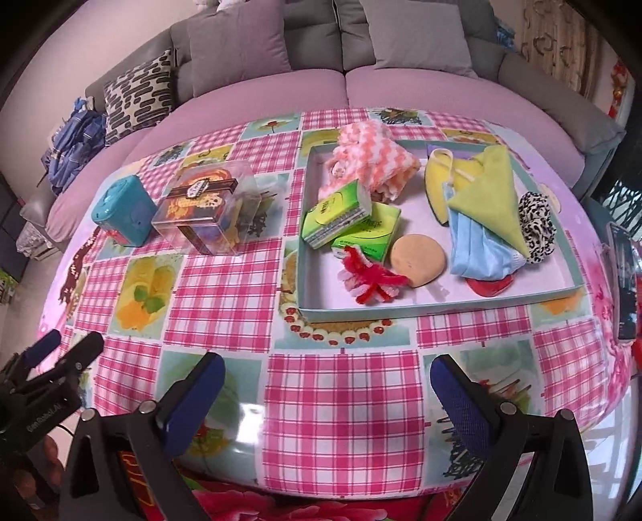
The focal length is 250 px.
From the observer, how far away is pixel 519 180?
0.243 metres

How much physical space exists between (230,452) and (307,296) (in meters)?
0.152

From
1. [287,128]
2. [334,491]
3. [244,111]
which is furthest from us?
[244,111]

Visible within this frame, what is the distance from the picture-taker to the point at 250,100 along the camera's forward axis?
54.3 centimetres

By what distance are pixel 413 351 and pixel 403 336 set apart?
15mm

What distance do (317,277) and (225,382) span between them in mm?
125

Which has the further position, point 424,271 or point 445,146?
point 445,146

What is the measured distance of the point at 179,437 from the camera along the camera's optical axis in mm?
62

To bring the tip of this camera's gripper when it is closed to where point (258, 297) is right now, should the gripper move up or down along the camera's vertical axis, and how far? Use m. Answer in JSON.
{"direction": "up", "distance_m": 0.022}

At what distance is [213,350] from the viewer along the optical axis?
205 millimetres

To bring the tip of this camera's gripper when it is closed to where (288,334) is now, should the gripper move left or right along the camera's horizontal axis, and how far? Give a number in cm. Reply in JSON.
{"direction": "left", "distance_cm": 3.3}

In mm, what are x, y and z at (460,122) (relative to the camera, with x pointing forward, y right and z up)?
(357, 268, 319)

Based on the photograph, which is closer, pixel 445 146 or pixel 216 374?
pixel 216 374

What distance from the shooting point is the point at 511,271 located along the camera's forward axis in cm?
17.3

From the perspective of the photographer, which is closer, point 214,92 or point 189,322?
point 189,322

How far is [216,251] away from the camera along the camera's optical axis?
0.253m

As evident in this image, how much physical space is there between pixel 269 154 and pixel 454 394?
391 millimetres

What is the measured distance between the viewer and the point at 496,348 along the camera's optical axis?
0.565ft

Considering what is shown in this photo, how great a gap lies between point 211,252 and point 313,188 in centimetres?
13.8

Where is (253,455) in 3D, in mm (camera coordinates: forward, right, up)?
(154, -57, -137)

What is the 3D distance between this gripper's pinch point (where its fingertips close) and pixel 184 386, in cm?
7.6

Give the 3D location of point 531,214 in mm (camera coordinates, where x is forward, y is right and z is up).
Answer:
(176, 206, 69)

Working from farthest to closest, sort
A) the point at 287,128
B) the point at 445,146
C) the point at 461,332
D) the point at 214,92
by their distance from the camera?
1. the point at 214,92
2. the point at 287,128
3. the point at 445,146
4. the point at 461,332

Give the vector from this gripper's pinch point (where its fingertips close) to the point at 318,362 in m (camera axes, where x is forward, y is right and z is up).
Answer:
(0.062, -0.007, -0.028)

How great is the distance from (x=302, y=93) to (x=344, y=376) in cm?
68.8

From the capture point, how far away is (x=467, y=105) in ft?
1.396

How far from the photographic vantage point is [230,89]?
2.083 feet
